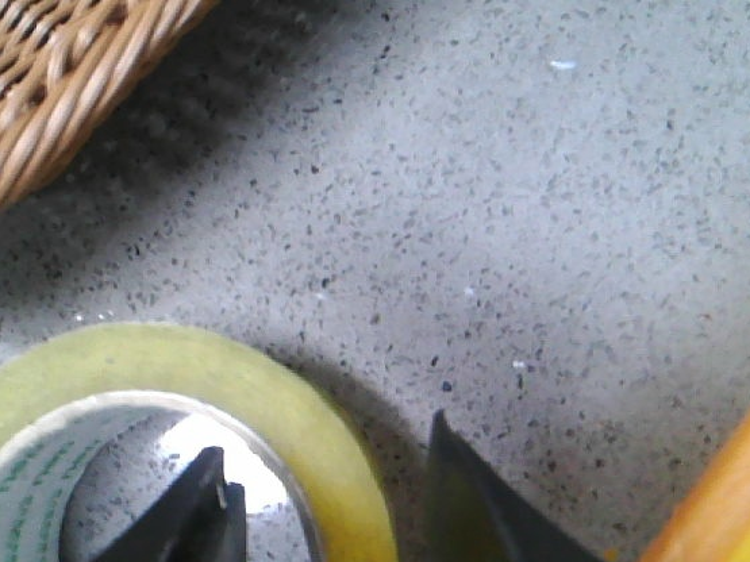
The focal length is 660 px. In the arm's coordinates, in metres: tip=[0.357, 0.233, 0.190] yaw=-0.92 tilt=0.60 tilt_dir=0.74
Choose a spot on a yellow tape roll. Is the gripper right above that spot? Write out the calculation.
Yellow tape roll: pixel (207, 368)
Going straight down, the gripper lands at: (340, 488)
Offset right in the image: about -0.028 m
Offset up in the image: about 0.025 m
Image right, in the arm's axes = (cos(yaw), sin(yaw)) = (cos(-0.92), sin(-0.92)) = (0.606, -0.796)
Image up, in the arm's axes = (-sin(yaw), cos(yaw)) = (0.796, 0.606)
Move = offset right * image right + offset up * image up = -0.028 * (0.606, -0.796) + 0.025 * (0.796, 0.606) = (0.003, 0.037) m
New position = tip + move = (0.357, 0.233) + (0.003, 0.037) = (0.360, 0.270) m
Distance to move = sqrt(0.003^2 + 0.037^2) = 0.037 m
Lined up (within 0.02 m)? 0.037 >= 0.02, so no
